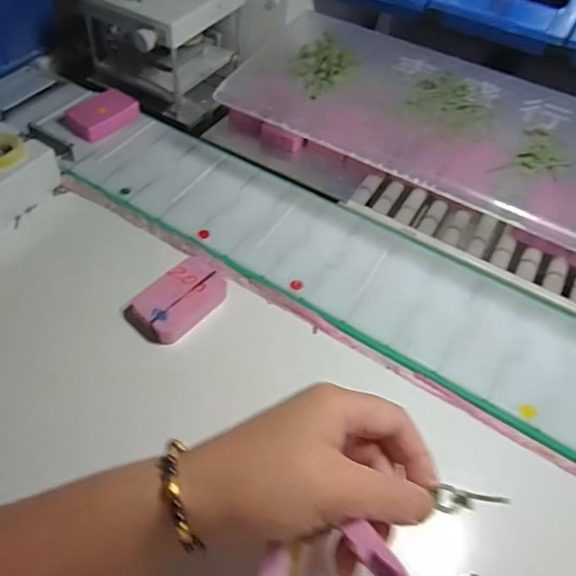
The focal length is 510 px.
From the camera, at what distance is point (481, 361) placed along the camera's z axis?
40.7 centimetres

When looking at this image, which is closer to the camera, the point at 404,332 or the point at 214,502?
the point at 214,502

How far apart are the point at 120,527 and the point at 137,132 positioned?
419mm

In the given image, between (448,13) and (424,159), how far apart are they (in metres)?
0.179

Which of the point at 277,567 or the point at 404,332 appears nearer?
the point at 277,567

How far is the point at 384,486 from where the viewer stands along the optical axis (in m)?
0.238

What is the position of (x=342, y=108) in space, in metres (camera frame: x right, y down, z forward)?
(0.045, -0.152, 0.432)

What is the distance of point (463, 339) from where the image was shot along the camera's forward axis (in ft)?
1.362

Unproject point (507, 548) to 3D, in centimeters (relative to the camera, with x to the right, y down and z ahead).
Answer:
(13.3, 15.9, 34.1)

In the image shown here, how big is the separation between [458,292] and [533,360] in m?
0.073

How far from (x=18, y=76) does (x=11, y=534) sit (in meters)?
0.564

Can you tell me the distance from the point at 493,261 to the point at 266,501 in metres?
0.349

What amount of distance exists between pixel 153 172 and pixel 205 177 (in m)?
0.052

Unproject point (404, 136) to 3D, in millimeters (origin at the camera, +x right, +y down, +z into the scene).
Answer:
(93, -123, 419)

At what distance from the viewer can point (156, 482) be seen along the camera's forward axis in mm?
225

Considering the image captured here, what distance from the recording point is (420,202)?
20.52 inches

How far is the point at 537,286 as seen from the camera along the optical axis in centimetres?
47.6

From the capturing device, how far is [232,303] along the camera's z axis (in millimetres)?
428

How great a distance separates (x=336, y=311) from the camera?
1.388 feet

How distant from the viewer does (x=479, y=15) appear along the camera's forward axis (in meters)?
0.470

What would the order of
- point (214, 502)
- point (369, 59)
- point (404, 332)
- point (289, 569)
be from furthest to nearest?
point (369, 59) → point (404, 332) → point (289, 569) → point (214, 502)

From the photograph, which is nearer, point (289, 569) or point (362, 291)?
point (289, 569)

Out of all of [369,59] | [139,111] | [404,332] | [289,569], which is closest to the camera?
[289,569]
